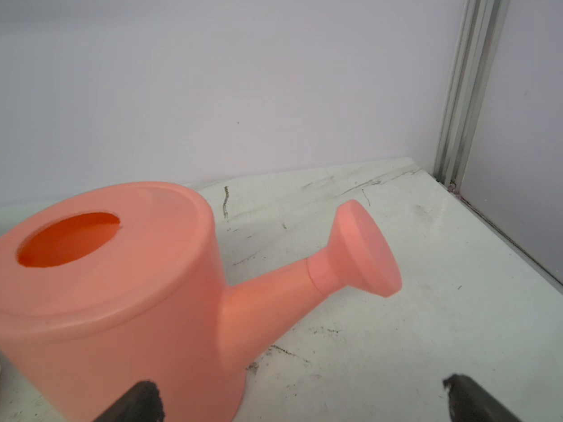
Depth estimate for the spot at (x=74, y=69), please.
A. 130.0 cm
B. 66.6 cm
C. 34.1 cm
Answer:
C
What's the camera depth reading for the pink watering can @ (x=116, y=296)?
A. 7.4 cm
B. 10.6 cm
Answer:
B
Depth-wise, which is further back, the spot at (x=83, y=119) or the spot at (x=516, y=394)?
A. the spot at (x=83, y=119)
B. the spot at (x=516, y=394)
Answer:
A
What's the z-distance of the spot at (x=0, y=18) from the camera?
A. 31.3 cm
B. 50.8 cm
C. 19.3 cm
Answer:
A
